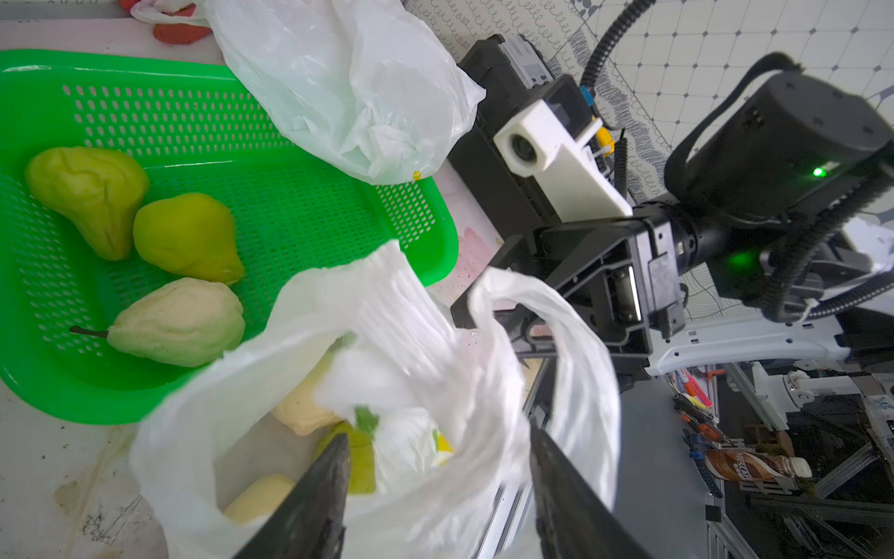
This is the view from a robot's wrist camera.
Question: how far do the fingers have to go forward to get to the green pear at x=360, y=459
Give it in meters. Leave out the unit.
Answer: 0.11

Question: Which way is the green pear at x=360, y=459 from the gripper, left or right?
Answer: left

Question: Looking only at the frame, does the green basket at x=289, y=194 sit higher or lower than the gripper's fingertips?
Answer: Higher.

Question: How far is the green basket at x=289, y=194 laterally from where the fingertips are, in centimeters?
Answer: 19 left

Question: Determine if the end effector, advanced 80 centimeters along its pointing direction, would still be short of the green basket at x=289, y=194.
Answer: No.

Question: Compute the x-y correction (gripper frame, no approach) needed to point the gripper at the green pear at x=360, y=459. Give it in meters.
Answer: 0.07 left; 0.17 down

